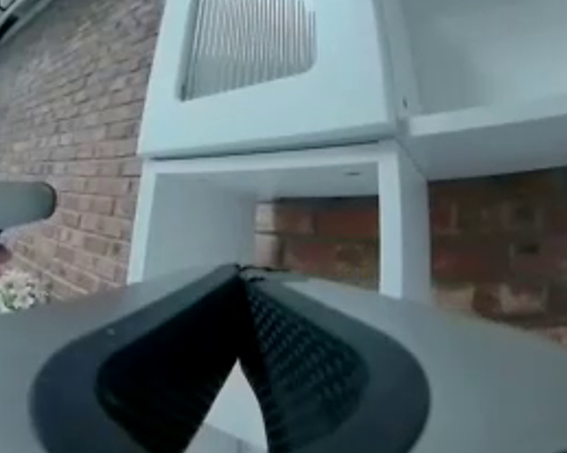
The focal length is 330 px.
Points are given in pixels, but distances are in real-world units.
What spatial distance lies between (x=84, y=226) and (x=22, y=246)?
0.509m

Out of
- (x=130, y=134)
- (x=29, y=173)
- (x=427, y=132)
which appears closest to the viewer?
(x=427, y=132)

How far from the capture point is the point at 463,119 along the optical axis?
22.2cm

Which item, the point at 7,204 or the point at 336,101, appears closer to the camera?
the point at 7,204

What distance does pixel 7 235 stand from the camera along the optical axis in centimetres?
128.2

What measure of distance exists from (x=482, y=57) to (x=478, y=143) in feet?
0.853

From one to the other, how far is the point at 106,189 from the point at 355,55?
35.59 inches

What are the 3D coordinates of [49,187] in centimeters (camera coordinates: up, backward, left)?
(1.5, -17.6, 14.3)

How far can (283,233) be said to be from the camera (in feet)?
2.086

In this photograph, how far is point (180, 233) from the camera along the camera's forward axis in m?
0.419

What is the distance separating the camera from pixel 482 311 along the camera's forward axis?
0.483 meters

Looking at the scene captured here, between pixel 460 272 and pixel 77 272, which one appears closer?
pixel 460 272

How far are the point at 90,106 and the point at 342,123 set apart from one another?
1130 millimetres

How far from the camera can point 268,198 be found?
597mm

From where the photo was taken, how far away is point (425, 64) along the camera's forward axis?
0.453 metres

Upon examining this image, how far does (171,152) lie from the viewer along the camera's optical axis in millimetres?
348

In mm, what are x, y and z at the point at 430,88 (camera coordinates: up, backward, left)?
(192, -454, -228)

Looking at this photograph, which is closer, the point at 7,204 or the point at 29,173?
the point at 7,204

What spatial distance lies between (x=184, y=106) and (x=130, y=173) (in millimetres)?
622

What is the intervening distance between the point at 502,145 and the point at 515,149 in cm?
2.8

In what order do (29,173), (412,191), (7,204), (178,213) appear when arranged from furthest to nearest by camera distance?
(29,173)
(178,213)
(412,191)
(7,204)

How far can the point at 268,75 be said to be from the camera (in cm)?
28.8

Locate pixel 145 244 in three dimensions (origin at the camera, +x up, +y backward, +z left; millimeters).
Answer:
(-26, -371, 156)
